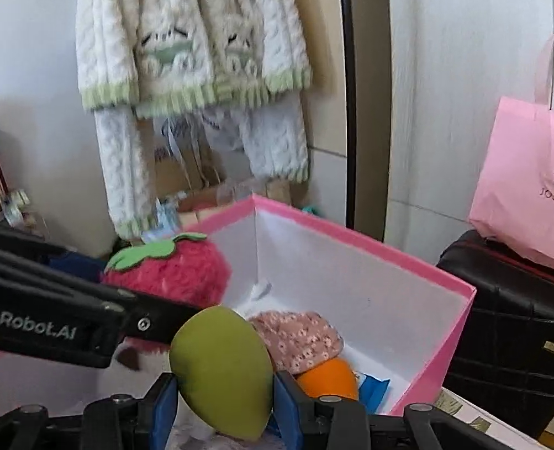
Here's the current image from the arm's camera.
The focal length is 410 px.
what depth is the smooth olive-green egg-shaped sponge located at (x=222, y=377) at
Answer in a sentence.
From the lens, the smooth olive-green egg-shaped sponge located at (x=222, y=377) is about 0.125 metres away.

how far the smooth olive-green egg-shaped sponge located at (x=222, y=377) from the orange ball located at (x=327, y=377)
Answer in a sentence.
The orange ball located at (x=327, y=377) lies at a distance from the smooth olive-green egg-shaped sponge located at (x=222, y=377) of about 0.138 metres.

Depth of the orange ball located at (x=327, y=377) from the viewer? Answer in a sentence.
The camera's distance to the orange ball located at (x=327, y=377) comes out to 0.245 metres.

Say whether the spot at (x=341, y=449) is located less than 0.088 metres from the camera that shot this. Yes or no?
yes

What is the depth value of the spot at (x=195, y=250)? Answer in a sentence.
By my estimate, the spot at (x=195, y=250) is 0.183 metres from the camera.

